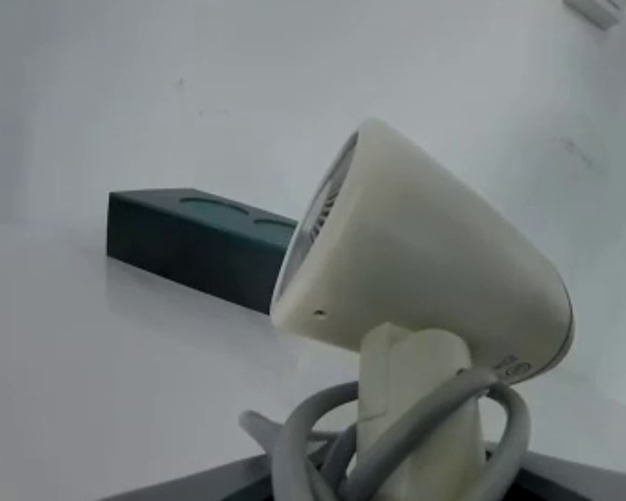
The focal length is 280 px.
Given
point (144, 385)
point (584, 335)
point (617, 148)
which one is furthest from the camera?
point (584, 335)

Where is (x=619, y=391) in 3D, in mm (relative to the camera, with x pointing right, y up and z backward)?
(603, -265, -291)

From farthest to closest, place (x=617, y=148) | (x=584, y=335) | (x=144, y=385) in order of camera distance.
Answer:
(x=584, y=335), (x=617, y=148), (x=144, y=385)

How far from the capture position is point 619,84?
0.239m

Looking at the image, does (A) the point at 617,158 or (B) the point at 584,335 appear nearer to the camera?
(A) the point at 617,158

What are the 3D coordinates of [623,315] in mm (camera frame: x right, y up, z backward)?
(525, -88, -280)

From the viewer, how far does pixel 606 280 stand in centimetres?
28.4

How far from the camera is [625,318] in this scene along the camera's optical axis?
279mm

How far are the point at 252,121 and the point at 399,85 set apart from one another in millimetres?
194

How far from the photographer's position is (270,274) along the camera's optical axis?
0.250 m

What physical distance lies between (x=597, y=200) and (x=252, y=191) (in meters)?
0.499

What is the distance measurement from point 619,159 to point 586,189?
84mm

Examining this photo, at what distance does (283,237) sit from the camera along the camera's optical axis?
283 mm

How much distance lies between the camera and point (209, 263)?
0.263m

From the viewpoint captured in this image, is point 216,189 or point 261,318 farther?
point 216,189

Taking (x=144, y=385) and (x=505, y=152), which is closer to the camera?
(x=144, y=385)

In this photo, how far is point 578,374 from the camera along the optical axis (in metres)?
0.314

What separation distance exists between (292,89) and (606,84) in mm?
452

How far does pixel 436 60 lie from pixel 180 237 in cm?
35.8

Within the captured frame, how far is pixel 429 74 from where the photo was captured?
31.8cm

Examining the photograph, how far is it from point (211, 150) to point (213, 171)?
2.8 centimetres

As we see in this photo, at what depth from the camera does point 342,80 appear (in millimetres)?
345

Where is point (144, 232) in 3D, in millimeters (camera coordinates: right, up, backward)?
(-164, 22, -274)
